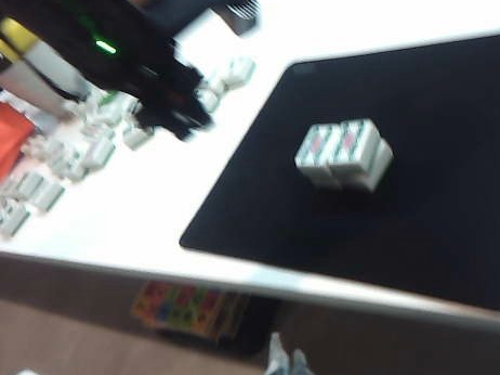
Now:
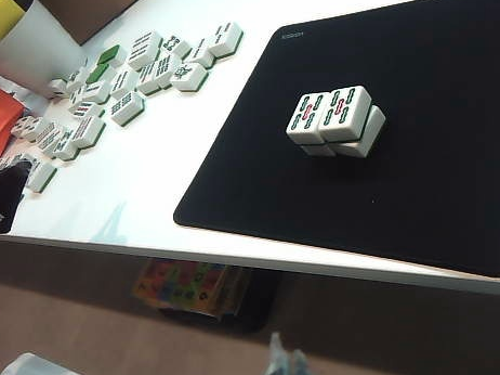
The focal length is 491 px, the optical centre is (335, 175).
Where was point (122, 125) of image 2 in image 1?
[132, 148]
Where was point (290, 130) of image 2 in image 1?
[299, 161]
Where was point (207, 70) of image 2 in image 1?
[218, 98]
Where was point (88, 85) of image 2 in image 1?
[99, 107]
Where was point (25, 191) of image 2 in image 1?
[31, 209]
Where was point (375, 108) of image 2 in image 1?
[383, 144]
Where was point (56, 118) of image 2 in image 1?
[67, 138]
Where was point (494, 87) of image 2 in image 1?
[498, 129]
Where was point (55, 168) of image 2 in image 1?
[63, 187]
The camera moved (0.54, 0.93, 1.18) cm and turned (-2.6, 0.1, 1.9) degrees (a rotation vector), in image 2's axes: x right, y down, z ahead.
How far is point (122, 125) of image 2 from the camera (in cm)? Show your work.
Same point in image 1: (132, 148)
Lens distortion: small
Corrected for the turn = (132, 148) rotated by (2.6, -0.1, -1.9) degrees = (129, 132)
Disparity in x = 129 - 122 = 7 px, too small to triangulate
Estimated depth ≈ 73.0 cm
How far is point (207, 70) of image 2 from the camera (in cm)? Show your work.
Same point in image 1: (218, 98)
Lens distortion: small
Corrected for the turn = (218, 98) rotated by (2.6, -0.1, -1.9) degrees = (213, 79)
Disparity in y = 79 - 70 = 9 px, too small to triangulate
Estimated depth ≈ 68.5 cm
